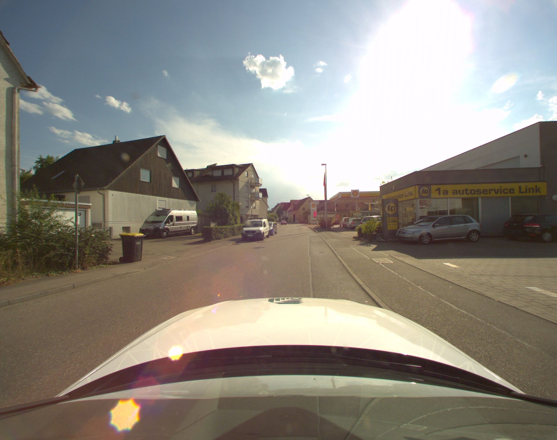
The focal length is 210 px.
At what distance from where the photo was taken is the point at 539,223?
1050 centimetres

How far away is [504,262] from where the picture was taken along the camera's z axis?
6.67 meters

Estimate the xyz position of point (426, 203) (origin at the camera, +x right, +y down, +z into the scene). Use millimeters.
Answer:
(14497, -1542, 20946)

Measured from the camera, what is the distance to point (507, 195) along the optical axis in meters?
12.7

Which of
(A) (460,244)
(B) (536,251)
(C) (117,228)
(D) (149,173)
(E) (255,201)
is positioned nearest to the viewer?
(B) (536,251)

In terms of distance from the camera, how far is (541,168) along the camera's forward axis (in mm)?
12705

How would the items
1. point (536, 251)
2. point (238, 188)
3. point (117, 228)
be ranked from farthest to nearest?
point (238, 188) > point (117, 228) > point (536, 251)

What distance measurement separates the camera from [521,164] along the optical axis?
1374 cm

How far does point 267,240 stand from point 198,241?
204 inches

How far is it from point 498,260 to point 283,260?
23.6 ft

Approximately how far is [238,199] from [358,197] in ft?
63.9

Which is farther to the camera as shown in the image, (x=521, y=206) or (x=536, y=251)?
(x=521, y=206)

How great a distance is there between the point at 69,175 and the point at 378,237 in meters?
27.6

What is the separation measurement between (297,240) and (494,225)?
41.1ft

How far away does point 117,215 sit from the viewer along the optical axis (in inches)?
675

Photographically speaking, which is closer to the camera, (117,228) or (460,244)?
(460,244)

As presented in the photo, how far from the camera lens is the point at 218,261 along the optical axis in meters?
8.03

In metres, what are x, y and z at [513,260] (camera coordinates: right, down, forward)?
(7.70, 1.36, 6.94)

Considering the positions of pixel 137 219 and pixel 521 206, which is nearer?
pixel 137 219

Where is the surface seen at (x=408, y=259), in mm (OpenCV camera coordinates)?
(4464, 1430, 7358)

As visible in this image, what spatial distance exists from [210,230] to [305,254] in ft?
28.1

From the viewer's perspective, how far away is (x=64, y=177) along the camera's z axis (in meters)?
19.6

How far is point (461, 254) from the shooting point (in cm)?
808
